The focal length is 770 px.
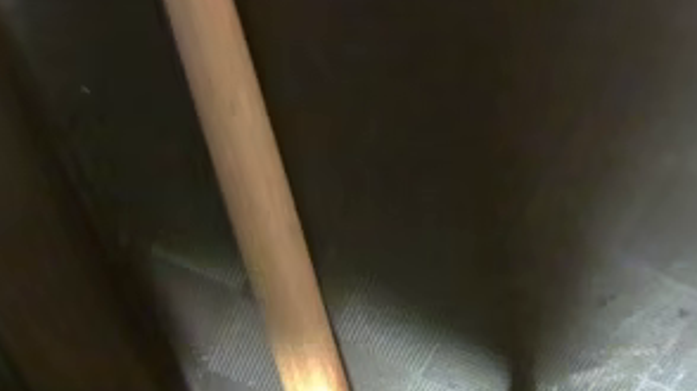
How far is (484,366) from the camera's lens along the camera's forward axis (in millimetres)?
96

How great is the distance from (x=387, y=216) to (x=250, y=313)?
0.072 ft

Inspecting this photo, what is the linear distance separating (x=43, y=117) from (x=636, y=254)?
7.1 cm

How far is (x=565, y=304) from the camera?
3.62 inches

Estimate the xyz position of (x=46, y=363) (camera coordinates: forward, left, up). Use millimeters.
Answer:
(97, 39, -22)

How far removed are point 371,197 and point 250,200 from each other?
0.014 metres

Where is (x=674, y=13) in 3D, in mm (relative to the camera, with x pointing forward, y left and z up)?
(80, -33, 19)

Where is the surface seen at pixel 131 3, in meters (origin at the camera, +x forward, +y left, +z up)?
(0.085, 0.024, 0.021)

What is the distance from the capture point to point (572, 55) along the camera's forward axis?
8.2 cm

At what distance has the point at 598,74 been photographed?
83mm

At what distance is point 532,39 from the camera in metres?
0.082

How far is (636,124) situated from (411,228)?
2.7 centimetres

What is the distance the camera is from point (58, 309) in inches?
3.78

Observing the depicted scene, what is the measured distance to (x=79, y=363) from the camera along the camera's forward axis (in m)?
0.098

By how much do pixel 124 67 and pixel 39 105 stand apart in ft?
0.038

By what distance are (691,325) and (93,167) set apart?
0.242ft

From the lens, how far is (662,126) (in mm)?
84

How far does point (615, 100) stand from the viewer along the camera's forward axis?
0.083 meters
